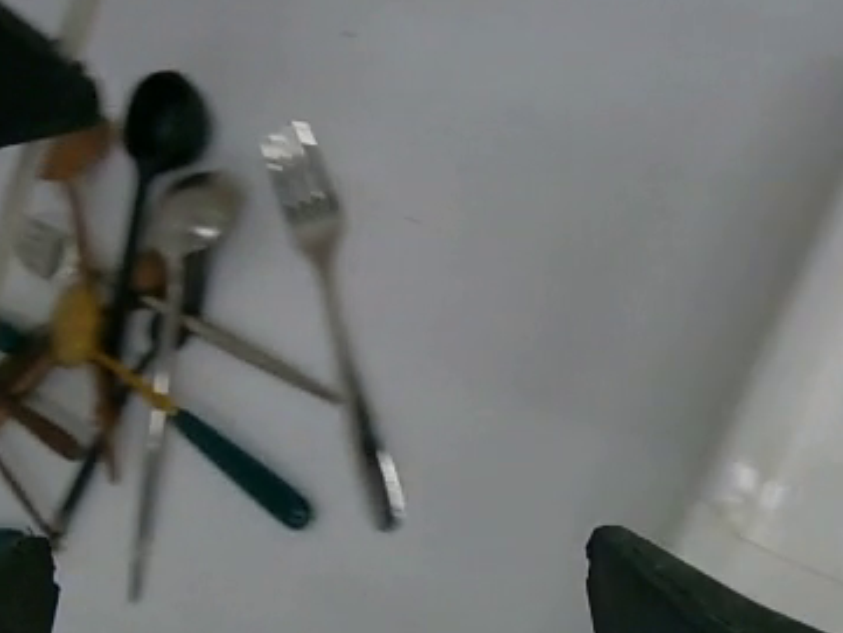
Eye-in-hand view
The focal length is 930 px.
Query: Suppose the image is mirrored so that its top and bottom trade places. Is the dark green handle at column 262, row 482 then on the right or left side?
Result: left
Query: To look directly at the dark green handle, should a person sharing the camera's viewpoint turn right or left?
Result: left
